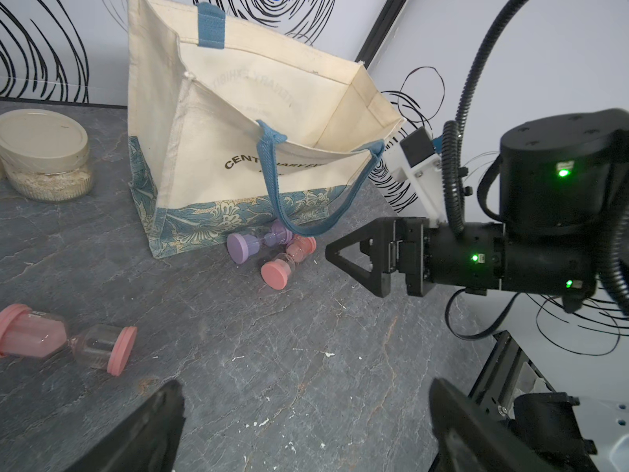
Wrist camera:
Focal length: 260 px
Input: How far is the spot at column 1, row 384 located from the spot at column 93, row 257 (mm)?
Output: approximately 133 millimeters
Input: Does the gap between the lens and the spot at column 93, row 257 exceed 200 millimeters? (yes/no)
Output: yes
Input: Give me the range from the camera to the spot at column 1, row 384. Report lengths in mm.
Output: approximately 219 millimeters
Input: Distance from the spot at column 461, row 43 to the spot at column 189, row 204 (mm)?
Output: approximately 659 millimeters
